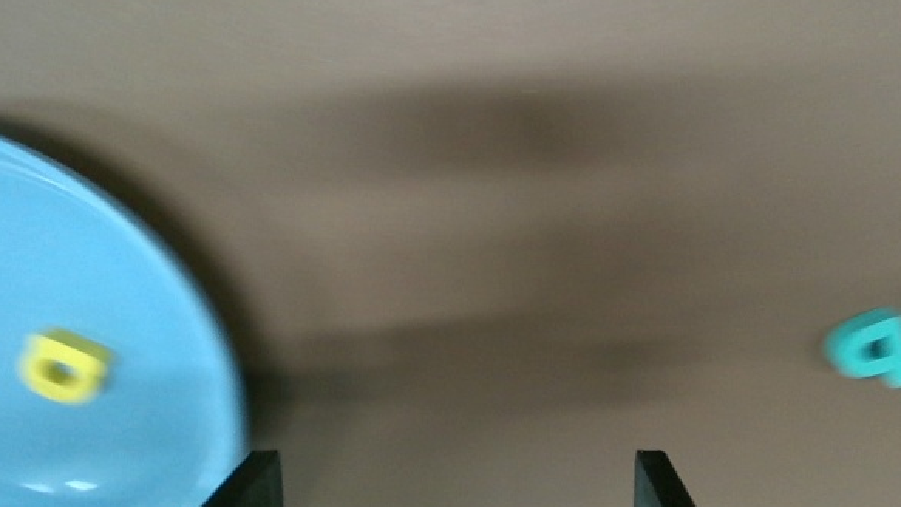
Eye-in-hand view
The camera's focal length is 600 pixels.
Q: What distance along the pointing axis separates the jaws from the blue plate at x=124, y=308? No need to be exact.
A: 5 centimetres.
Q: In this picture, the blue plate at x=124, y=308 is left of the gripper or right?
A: Left.
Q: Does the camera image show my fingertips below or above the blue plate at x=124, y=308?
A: Below.
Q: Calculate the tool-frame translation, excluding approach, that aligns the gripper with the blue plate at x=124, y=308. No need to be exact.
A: Left: 12 centimetres / up: 3 centimetres.
